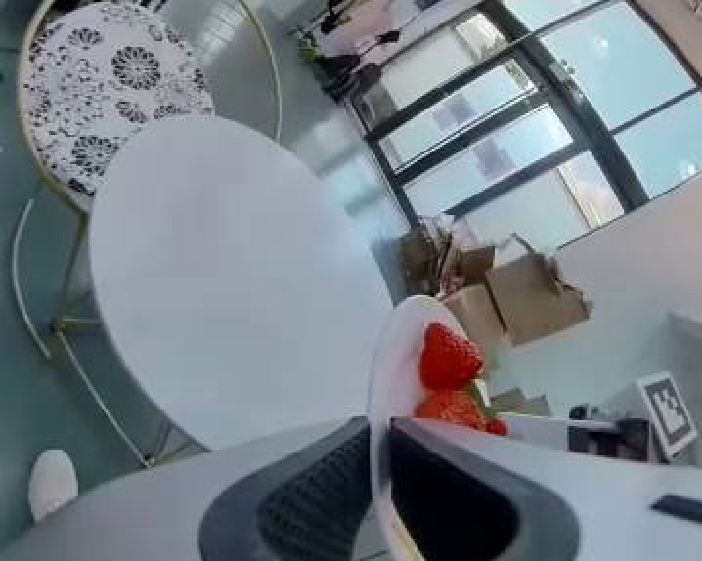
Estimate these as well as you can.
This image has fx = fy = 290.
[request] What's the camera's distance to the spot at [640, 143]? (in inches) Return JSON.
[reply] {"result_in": 85.8}
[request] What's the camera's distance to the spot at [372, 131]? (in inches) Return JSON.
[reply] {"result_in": 143.0}
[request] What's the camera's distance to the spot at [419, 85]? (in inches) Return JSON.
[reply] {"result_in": 133.1}
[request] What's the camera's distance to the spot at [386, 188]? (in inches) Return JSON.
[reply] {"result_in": 136.3}
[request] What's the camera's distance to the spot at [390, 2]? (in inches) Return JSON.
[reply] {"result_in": 109.4}
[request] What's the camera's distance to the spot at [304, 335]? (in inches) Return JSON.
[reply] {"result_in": 12.9}
